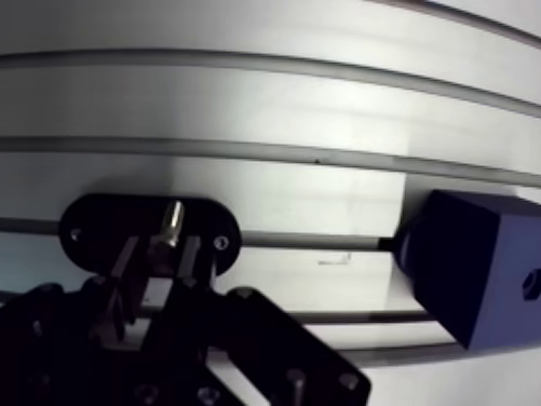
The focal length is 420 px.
closer: the dark blue block at pixel (487, 275) or the spot at (191, 123) = dark blue block at pixel (487, 275)
front-most of the spot at (465, 360), the spot at (181, 48) = spot at (181, 48)
the spot at (288, 143) camera range (mm) = 228
the spot at (375, 89) z distance from camera (mm) = 228
